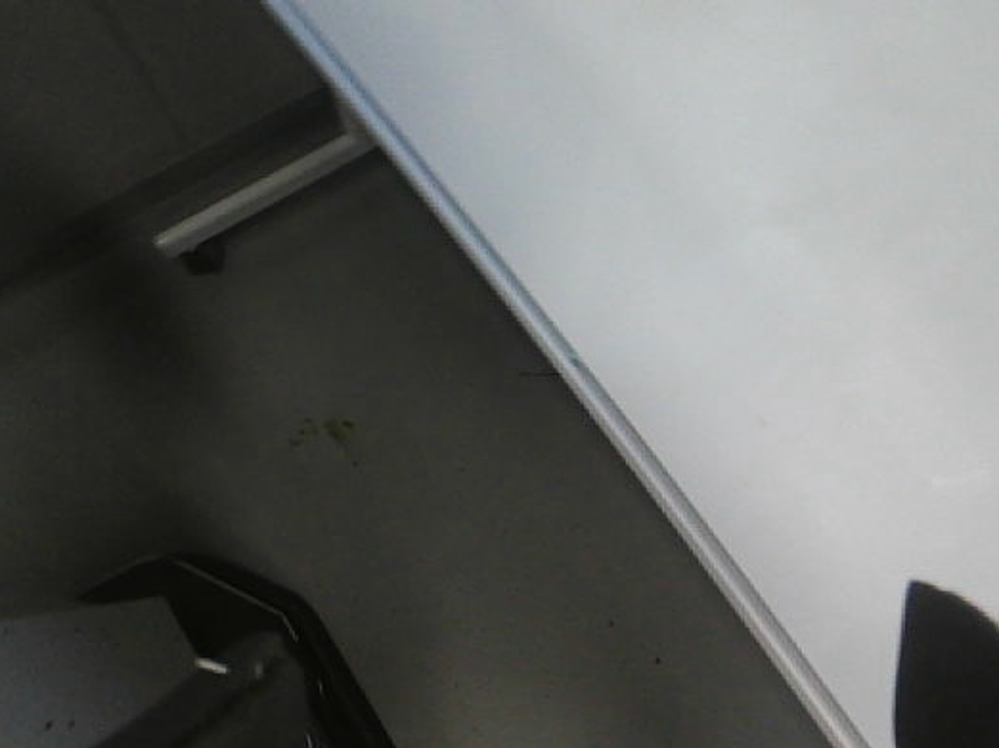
Depth aside, aligning with the whiteboard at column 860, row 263 needs a move of 9.7 centimeters to the right and 0.8 centimeters up.
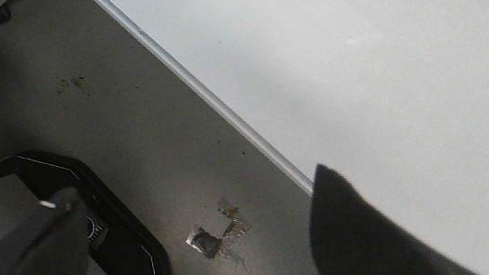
Depth aside, aligning with the whiteboard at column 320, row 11 needs a move of 9.2 centimeters to the right and 1.0 centimeters up.
